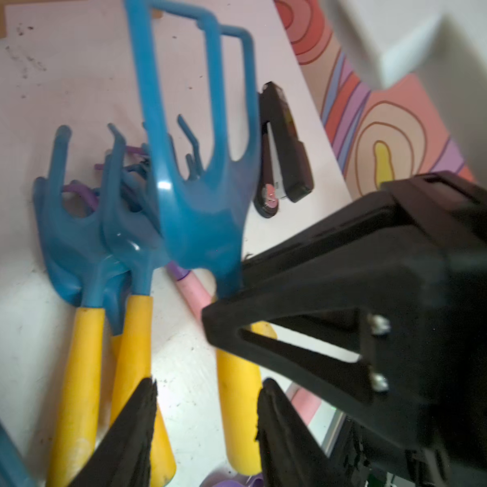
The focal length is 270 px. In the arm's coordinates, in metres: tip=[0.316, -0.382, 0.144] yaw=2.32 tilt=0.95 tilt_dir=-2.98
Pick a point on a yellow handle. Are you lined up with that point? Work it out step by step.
Yellow handle: pixel (78, 406)
Going straight down, the gripper lands at: (97, 358)
Offset right in the image ≈ -0.016 m
Offset up in the image ≈ -0.021 m
Image right, in the arm's axes = (cos(yaw), sin(yaw)) = (cos(2.32), sin(2.32)) = (-0.681, 0.732)
Image up, in the arm's axes = (-sin(yaw), cos(yaw)) = (-0.732, -0.681)
Move = offset right × image right + offset up × image up = -0.016 × (-0.681, 0.732) + (-0.021) × (-0.732, -0.681) = (0.026, 0.003) m
Goal = tip + move = (0.316, -0.382) + (0.026, 0.003) = (0.342, -0.379) m
Distance to move = √(0.026² + 0.003²) = 0.026 m
Lined up (within 0.02 m)? 0.026 ≥ 0.02, so no
